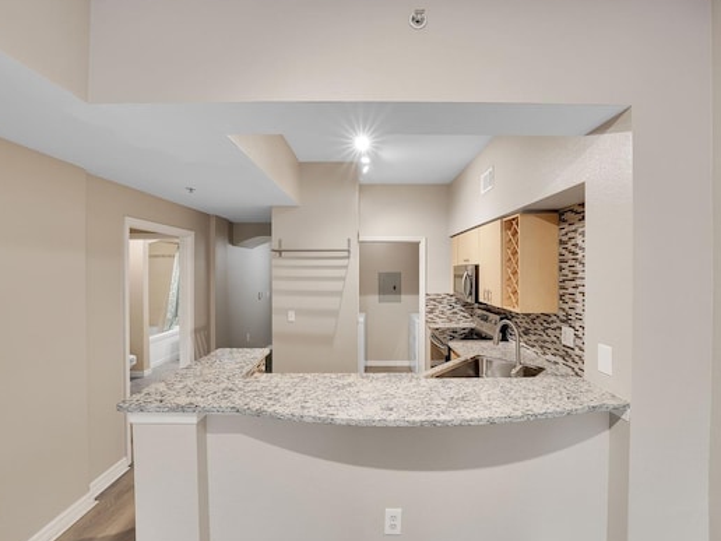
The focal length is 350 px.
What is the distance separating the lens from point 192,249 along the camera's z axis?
402 cm

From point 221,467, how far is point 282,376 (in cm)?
47

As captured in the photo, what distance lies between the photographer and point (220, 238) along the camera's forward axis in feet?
15.8

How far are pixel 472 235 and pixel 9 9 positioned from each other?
3304mm

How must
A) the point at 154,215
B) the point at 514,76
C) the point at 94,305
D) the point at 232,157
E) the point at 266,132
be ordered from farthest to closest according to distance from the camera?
the point at 154,215 > the point at 94,305 > the point at 232,157 > the point at 266,132 > the point at 514,76

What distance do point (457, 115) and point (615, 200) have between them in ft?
2.51

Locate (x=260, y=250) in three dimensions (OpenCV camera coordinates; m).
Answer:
(-1.79, -0.34, 6.35)

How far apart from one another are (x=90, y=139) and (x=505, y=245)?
272cm

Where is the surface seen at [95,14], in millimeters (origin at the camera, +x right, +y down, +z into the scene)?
(-1051, -1013, 1430)

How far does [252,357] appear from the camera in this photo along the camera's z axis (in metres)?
2.18

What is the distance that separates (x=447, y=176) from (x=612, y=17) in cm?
292

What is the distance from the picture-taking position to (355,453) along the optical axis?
1.56 meters

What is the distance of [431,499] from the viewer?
5.11 feet

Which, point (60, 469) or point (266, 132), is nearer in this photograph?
point (266, 132)

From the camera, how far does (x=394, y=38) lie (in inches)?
56.0

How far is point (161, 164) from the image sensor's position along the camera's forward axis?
7.55ft

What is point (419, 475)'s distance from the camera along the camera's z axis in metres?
1.55

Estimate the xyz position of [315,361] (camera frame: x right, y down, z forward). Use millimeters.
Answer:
(-497, 1007, 3872)

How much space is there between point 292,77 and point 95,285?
2219mm

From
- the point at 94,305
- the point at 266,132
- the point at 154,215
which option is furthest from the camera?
the point at 154,215

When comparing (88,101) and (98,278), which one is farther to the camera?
(98,278)

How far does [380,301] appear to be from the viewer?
632cm
